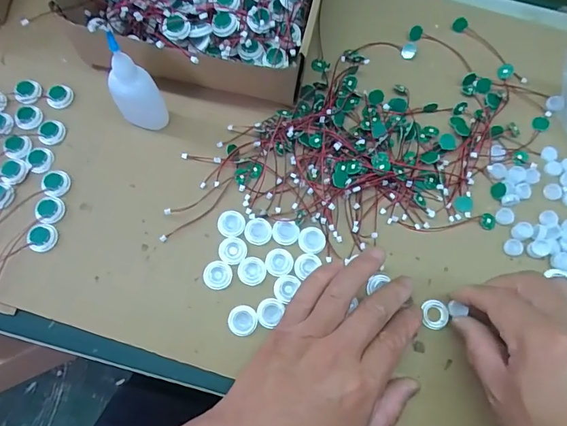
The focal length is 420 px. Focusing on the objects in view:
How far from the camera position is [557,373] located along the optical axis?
0.238m

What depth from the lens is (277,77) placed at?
0.375m

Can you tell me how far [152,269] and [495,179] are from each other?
30.9cm

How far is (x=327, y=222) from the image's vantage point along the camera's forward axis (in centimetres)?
36.0

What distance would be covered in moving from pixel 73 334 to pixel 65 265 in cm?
5.5

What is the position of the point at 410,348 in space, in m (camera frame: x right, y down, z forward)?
(0.101, 0.108, 0.336)

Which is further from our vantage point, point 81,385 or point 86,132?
point 81,385

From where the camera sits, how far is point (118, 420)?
47.9cm

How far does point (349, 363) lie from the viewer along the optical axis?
0.900 ft

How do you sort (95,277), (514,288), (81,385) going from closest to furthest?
(514,288)
(95,277)
(81,385)

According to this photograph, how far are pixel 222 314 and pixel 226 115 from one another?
0.578 feet

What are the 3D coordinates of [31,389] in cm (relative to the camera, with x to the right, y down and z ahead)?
(-58.1, 40.7, 96.8)

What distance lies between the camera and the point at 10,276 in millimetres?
331

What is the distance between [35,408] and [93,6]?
37.21 inches

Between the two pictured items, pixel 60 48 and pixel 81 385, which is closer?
pixel 60 48

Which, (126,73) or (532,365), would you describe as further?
(126,73)

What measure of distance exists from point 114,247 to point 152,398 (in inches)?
9.29

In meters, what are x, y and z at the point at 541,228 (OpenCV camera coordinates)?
(0.219, 0.013, 0.356)

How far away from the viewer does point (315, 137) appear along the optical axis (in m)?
0.373

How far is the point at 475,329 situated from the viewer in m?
0.305

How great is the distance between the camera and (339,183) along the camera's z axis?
0.359 m

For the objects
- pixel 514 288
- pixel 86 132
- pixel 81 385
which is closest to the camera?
pixel 514 288

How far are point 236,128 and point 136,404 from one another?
341mm
